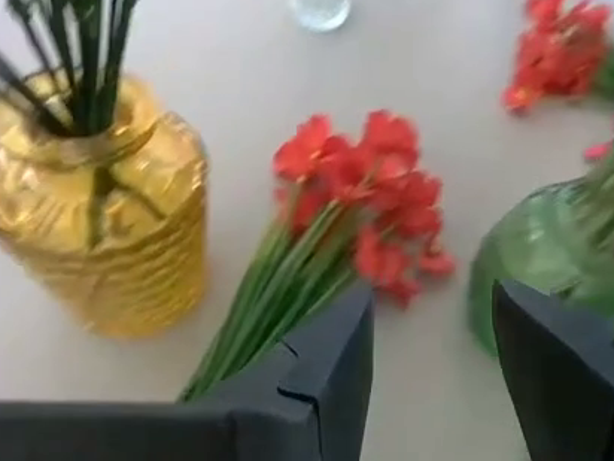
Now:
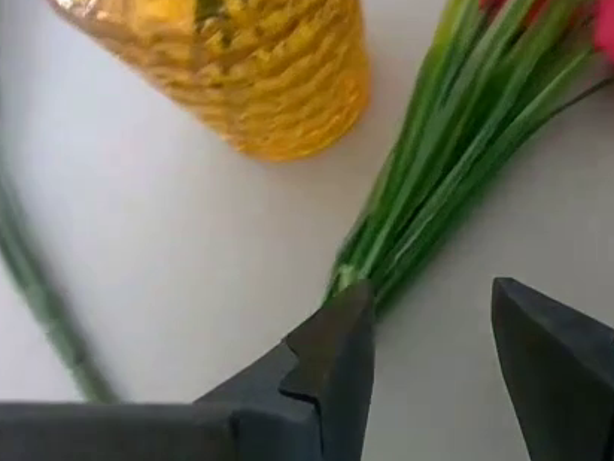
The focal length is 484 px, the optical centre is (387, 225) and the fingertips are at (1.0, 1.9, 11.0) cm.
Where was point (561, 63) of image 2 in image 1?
[337, 275]
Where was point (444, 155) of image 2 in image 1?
[259, 333]
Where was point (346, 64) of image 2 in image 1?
[193, 270]
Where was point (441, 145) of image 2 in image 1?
[257, 326]
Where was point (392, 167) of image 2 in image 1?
[217, 344]
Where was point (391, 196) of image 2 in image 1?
[219, 359]
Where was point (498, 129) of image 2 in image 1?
[296, 315]
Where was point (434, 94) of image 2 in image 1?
[253, 292]
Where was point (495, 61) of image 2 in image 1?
[295, 272]
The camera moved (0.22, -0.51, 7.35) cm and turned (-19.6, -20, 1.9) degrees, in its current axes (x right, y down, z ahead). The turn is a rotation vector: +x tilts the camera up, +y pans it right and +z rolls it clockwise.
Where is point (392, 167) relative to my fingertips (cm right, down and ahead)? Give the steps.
In image 1: (217, 344)
Lens distortion: small
With the camera's turn undone = (217, 344) rotated by (19.6, 20, -1.9) degrees = (397, 175)
Shift in y = 175 - 167 = 8 px, too small to triangulate
Estimated depth ~ 14.4 cm
Right of the camera = (x - centre x) * depth / focal length = (392 - 387) * 14.4 / 484 = 0.1 cm
Down from the camera = (y - centre y) * depth / focal length = (167 - 225) * 14.4 / 484 = -1.7 cm
Offset = (right, down, depth) - fingertips = (0.1, -1.7, 14.4) - (1.0, 1.9, 11.0) = (-0.9, -3.6, 3.4) cm
Between the fingers? no
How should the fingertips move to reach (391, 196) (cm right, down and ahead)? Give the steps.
In image 1: (219, 359)
Lens distortion: small
With the camera's turn undone = (219, 359) rotated by (19.6, 20, -1.9) degrees = (400, 188)
Shift in x = 400 - 391 = 9 px, too small to triangulate
Estimated depth ~ 14.4 cm
Right of the camera = (x - centre x) * depth / focal length = (391 - 387) * 14.4 / 484 = 0.1 cm
Down from the camera = (y - centre y) * depth / focal length = (196 - 225) * 14.4 / 484 = -0.9 cm
Offset = (right, down, depth) - fingertips = (0.1, -0.9, 14.4) - (1.0, 1.9, 11.0) = (-0.9, -2.8, 3.4) cm
Between the fingers? no
